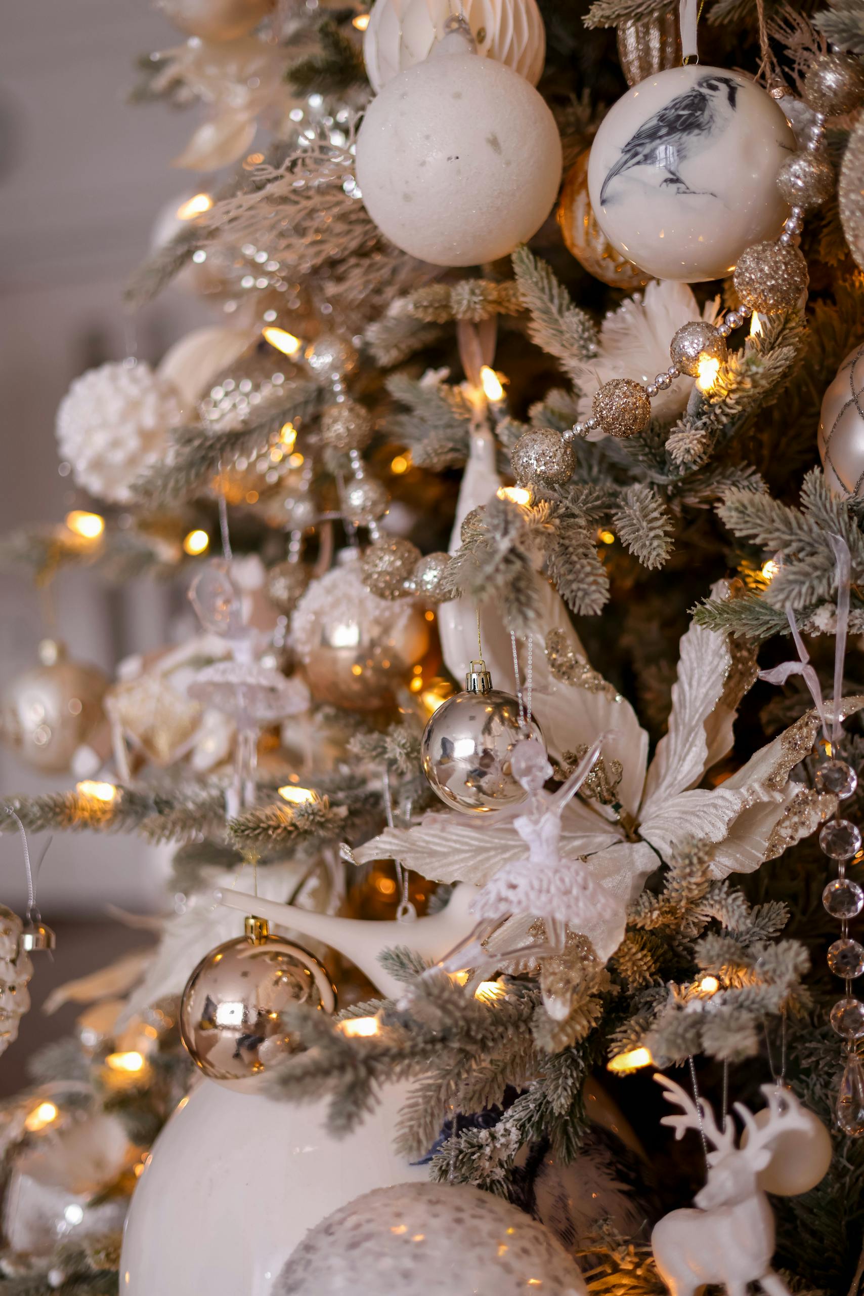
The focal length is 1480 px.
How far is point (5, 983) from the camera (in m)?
0.61
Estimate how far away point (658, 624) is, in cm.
72.0
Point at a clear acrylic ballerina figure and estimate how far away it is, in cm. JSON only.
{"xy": [539, 874], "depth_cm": 49.8}
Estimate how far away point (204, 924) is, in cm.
73.1
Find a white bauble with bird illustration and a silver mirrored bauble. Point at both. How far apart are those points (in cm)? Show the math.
White bauble with bird illustration: pixel (689, 172), depth ≈ 54.5 cm
Silver mirrored bauble: pixel (249, 1003), depth ≈ 59.1 cm
Difference in the image plane ≈ 35.9 cm
Depth difference = 59.1 - 54.5 = 4.6 cm
Straight-line distance = sqrt(difference in the image plane^2 + depth difference^2) = sqrt(35.9^2 + 4.6^2) = 36.2 cm
